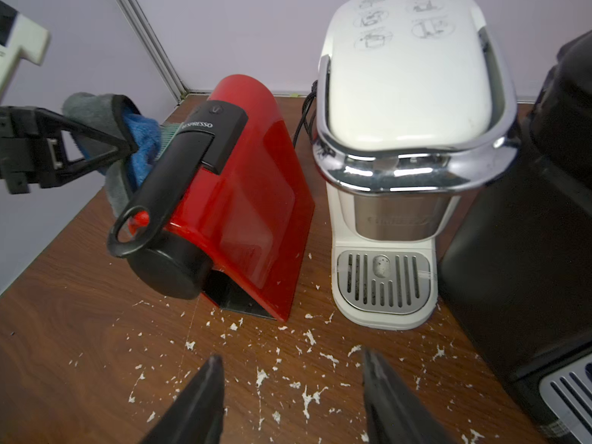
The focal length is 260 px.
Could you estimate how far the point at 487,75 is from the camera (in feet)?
0.45

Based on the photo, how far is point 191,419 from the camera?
6.3cm

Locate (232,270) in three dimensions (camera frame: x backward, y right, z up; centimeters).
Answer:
(-21.5, -5.5, -3.9)

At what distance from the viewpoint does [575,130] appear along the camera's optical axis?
12.7 cm

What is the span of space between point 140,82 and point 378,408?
0.84 metres

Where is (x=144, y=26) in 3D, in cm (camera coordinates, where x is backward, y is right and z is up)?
(-63.6, -39.0, 46.8)

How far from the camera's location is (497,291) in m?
0.21

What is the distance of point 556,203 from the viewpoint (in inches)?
5.79

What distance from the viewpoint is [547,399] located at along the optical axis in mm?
215

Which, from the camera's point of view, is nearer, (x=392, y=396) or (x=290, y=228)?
(x=392, y=396)

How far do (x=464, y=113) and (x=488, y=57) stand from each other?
5.3 cm

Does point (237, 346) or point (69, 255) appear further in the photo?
point (69, 255)

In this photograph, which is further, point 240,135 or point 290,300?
point 290,300

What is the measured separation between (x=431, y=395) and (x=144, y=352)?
35.3 cm

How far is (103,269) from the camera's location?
0.45 metres

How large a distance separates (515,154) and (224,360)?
0.33 meters

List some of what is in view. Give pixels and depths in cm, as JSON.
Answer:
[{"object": "red machine", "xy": [248, 191], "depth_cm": 23.8}, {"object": "cloth", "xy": [141, 141], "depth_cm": 29.2}, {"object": "crumbs", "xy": [307, 337], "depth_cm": 30.5}]

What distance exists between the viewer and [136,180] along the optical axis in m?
0.29
